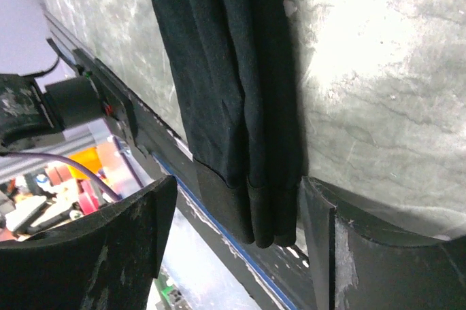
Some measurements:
hand lined up w/ the black cloth near (224,27) to within 0.03 m? Answer yes or no.
No
Is the gripper going to be short of the black cloth near (224,27) even after moving 0.097 m in the direction it points? Answer yes or no.
No
